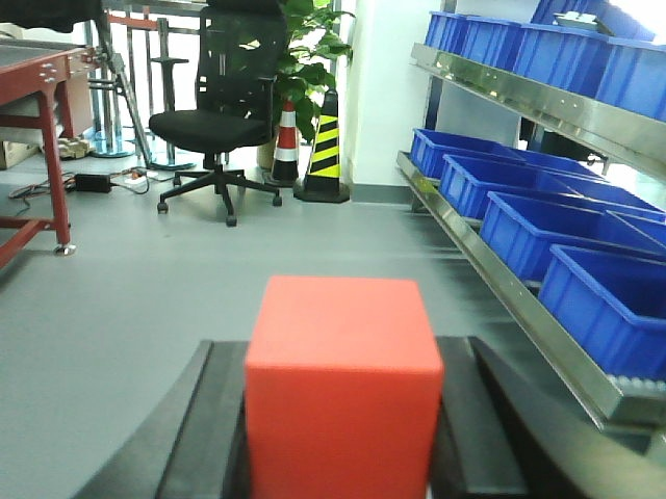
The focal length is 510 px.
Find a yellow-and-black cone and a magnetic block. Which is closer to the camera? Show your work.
Yellow-and-black cone: at (323, 186), depth ≈ 304.3 cm
Magnetic block: at (346, 368), depth ≈ 8.1 cm
Compare the depths: 8.1 < 304.3
Closer: magnetic block
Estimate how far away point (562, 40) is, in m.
1.419
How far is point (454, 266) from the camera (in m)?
2.367
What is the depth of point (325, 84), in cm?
309.8
